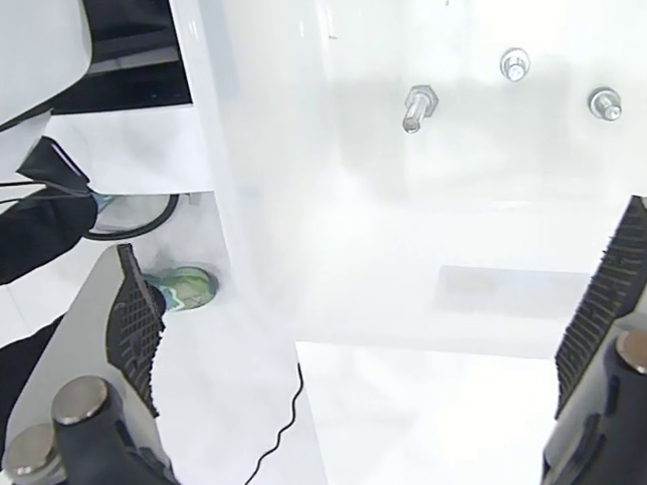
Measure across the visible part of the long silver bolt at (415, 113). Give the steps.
Real span ≈ 2.4 cm
Opposite edges: (406, 132), (429, 86)
Span in the image = sqrt((429 - 406)^2 + (132 - 86)^2) = 51 px
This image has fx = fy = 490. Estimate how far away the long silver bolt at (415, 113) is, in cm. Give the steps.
Distance = focal length * real span / span in the image = 490 * 2.4 / 51 = 23.1 cm
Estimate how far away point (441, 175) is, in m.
0.24
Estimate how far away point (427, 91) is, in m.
0.22
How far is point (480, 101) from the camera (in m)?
0.22
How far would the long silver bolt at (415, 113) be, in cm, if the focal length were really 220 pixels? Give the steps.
Distance = focal length * real span / span in the image = 220 * 2.4 / 51 = 10.4 cm
